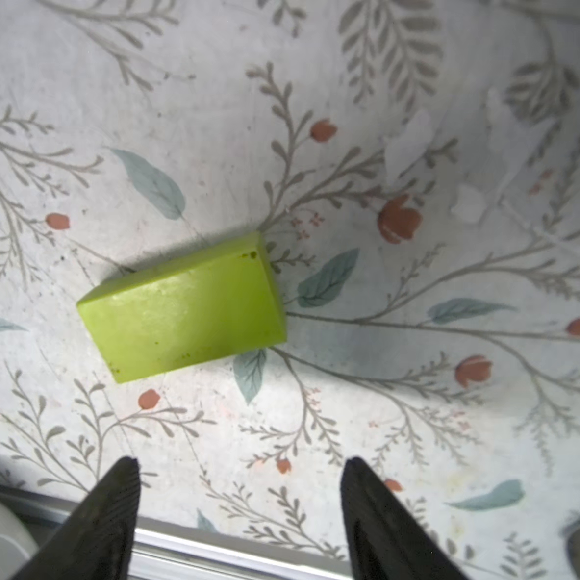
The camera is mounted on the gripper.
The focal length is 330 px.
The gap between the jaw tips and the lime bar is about 2 inches.
